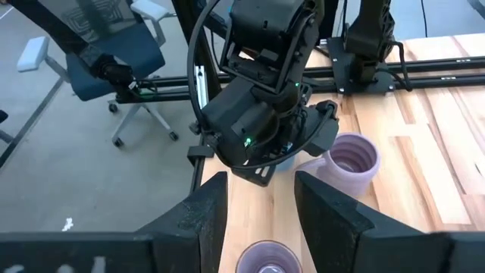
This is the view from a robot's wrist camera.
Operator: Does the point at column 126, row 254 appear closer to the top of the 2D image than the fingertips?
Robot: No.
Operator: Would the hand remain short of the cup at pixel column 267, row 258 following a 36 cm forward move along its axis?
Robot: no
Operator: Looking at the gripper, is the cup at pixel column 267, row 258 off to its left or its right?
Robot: That's right.
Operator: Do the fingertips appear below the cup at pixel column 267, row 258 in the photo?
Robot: No.
